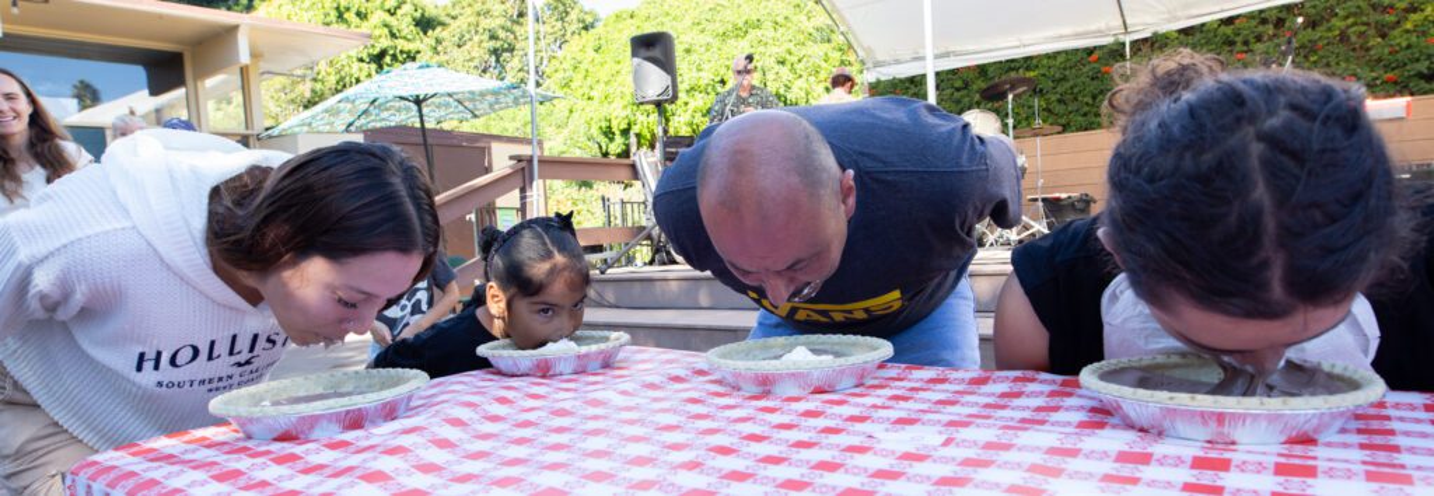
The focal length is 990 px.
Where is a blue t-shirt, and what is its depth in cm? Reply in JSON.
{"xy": [887, 222], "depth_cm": 152.4}
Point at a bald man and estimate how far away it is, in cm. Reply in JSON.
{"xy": [846, 222], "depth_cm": 147.5}
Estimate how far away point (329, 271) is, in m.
1.301
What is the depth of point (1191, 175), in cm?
92.3
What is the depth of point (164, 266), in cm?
138.5
